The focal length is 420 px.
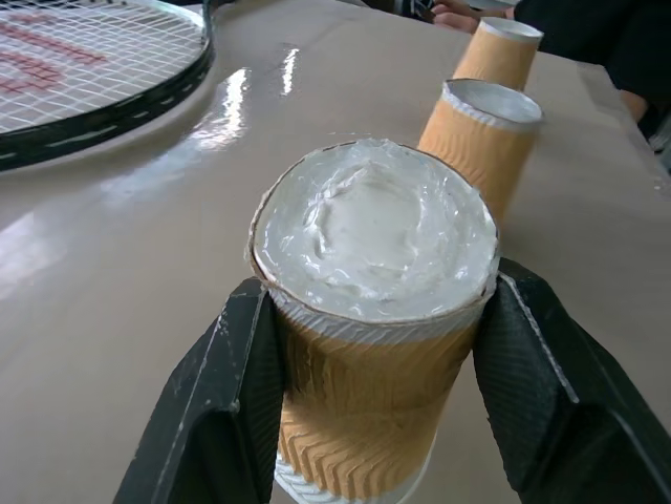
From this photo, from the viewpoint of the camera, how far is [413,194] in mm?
89

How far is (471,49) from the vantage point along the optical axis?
0.32m

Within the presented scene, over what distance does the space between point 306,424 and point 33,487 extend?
0.10 metres

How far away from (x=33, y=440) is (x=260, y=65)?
14.66 inches

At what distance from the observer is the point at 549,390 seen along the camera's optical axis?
0.06 meters

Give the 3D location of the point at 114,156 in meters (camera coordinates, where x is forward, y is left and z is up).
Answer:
(0.263, 0.142, 0.062)

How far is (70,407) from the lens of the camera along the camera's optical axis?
0.475ft

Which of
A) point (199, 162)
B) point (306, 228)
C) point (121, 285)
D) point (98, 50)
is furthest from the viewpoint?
point (98, 50)

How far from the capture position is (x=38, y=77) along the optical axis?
276 millimetres

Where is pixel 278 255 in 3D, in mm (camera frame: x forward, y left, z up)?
(79, 11, 0)

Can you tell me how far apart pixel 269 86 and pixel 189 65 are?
7.9 cm

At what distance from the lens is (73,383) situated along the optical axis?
152 millimetres

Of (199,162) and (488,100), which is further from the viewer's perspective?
(199,162)

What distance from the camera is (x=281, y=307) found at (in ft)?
0.25

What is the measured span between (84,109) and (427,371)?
0.891 feet

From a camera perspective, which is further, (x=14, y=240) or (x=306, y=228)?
(x=14, y=240)

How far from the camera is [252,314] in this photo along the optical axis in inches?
2.92

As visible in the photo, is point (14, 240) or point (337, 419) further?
point (14, 240)

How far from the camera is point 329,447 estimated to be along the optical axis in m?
0.09

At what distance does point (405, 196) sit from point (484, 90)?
14.6 centimetres

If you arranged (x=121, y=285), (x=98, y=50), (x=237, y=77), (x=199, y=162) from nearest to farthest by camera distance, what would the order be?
(x=121, y=285), (x=199, y=162), (x=98, y=50), (x=237, y=77)

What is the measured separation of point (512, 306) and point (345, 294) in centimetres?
3.0

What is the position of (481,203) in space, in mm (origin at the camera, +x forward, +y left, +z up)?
(87, -31, 11)
